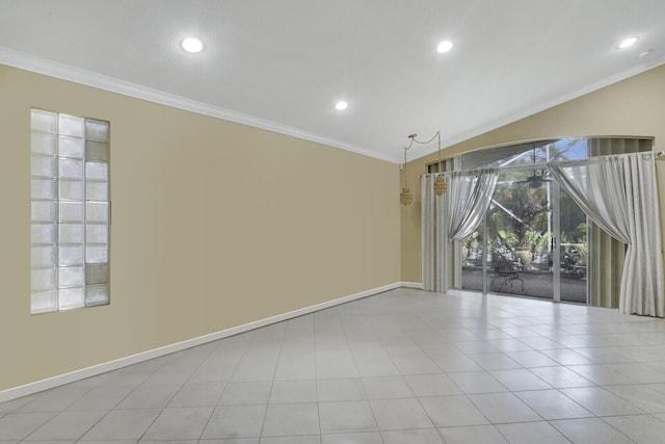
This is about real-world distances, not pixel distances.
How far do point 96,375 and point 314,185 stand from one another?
11.1 ft

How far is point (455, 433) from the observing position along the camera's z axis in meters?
2.05

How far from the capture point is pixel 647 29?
3.80 meters

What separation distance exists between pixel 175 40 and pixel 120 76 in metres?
0.71

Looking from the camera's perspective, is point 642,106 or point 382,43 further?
point 642,106

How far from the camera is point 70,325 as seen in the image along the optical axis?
2.78 m

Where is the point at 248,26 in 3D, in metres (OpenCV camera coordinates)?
(-0.71, -1.66, 2.73)

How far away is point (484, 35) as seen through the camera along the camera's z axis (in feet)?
11.1

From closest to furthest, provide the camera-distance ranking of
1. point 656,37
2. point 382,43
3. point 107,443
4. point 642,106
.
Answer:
point 107,443, point 382,43, point 656,37, point 642,106

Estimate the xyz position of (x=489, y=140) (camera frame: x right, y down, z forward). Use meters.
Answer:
(2.86, -1.47, 5.86)

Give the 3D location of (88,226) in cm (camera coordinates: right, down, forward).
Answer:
(-223, 4, 295)

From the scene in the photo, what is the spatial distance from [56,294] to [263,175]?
2421mm

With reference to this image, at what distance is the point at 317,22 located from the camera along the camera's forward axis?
2832 millimetres

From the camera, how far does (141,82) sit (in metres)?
3.11

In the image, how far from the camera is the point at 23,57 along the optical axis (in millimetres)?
2543

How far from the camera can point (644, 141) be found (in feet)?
15.8

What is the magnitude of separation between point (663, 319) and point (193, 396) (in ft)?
19.8

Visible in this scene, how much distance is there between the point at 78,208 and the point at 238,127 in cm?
188

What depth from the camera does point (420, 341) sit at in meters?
3.72

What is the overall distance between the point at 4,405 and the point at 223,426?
176 cm

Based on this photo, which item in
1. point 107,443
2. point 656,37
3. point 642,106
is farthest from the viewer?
point 642,106

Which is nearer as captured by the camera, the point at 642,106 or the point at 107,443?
the point at 107,443
